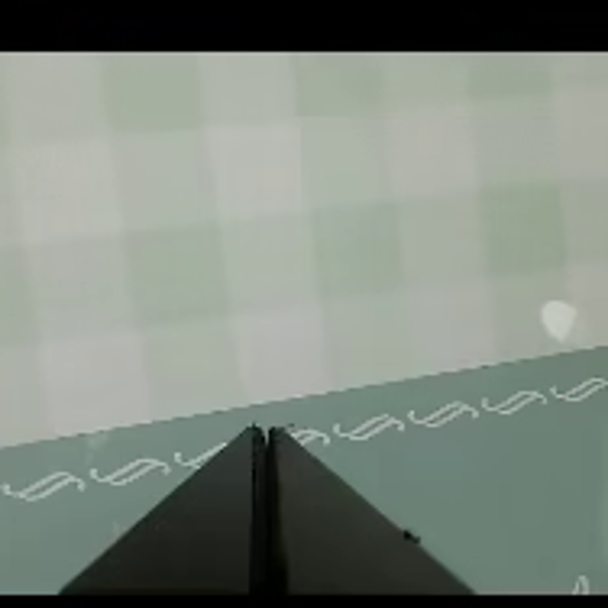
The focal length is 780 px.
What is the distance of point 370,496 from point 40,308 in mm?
162

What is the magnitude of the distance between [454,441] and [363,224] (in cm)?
10.6

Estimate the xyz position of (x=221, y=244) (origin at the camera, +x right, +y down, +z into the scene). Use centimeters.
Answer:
(-3.4, -2.5, 32.3)

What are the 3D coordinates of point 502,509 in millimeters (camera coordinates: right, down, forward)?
(91, 94, 356)

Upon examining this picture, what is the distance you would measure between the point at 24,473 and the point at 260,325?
4.47 inches

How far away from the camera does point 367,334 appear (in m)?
0.339

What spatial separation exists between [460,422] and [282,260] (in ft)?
0.358

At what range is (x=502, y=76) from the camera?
350mm

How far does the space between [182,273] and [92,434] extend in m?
0.076

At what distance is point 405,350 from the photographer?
1.127ft

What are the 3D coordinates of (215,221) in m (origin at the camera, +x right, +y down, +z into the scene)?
(-0.037, -0.034, 0.322)

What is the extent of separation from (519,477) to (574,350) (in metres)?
0.064

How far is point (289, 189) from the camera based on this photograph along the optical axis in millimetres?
329

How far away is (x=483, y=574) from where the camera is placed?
355mm

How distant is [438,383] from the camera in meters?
0.348

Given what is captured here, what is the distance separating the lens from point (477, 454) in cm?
35.3

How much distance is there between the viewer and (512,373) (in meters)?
0.356

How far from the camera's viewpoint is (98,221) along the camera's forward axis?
1.020 feet
